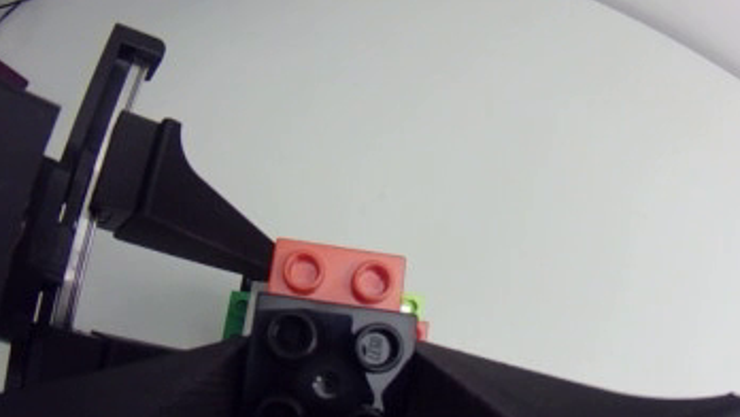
Is the black brick at 322,356 nearer to the camera than pixel 383,103, or the other way round? The black brick at 322,356
Is pixel 209,356 nearer to the camera than pixel 681,375, or the other way round? Pixel 209,356
Is pixel 224,279 nearer to the camera than pixel 409,326, or the other way round? Pixel 409,326
How far is pixel 636,145 from where the picture was taken? ~16.5 in
